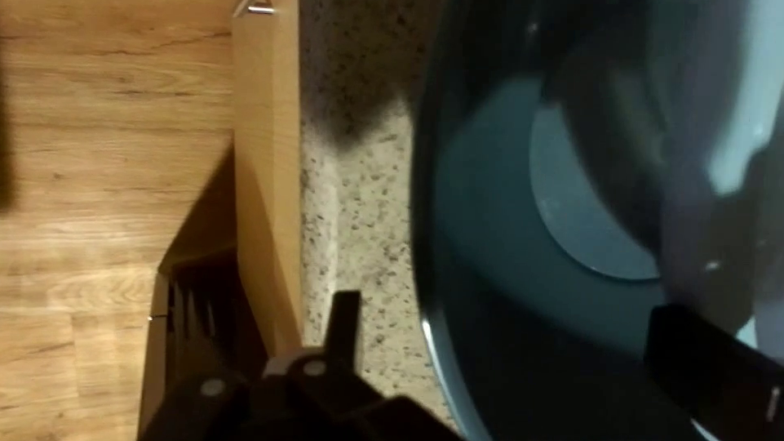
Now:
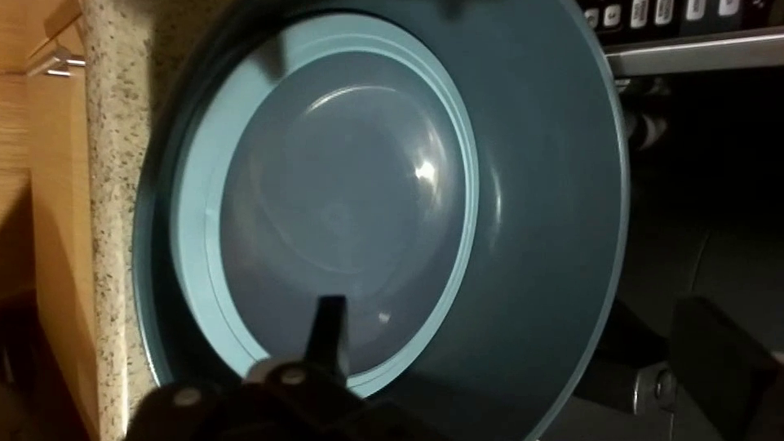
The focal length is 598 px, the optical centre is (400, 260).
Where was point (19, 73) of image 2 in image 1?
[225, 34]
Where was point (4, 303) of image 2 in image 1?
[210, 259]
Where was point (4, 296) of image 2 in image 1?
[210, 252]
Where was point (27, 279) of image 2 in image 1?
[229, 238]
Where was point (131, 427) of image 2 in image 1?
on the gripper
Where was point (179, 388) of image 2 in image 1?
on the gripper
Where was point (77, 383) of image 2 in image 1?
[273, 342]
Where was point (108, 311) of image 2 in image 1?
[318, 262]
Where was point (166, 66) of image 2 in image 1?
out of view
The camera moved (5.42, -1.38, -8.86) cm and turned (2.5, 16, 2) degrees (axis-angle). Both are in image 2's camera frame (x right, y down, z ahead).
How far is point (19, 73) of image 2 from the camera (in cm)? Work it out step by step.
Same point in image 1: (225, 34)
Lens distortion: small
With the camera's turn undone = (225, 34) rotated by (-2.5, -16, -2) degrees = (18, 45)
Parallax in y = 45 - 73 = -28 px
Pixels from centre = 45 - 260 = -215 px
Depth = (focal length * move down - pixels from centre * move ahead) / parallax = (598 * (-1.38) - (-215) * (-8.86)) / (-28) = (-825.24 - 1904.9) / (-28) = -2730.14 / (-28) = 97.5 cm
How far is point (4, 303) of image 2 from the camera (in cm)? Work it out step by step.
Same point in image 1: (210, 259)
Lens distortion: small
With the camera's turn undone = (210, 259) rotated by (-2.5, -16, -2) degrees = (3, 298)
Parallax in y = 298 - 303 = -5 px, too small to triangulate
Depth ≈ 102.9 cm
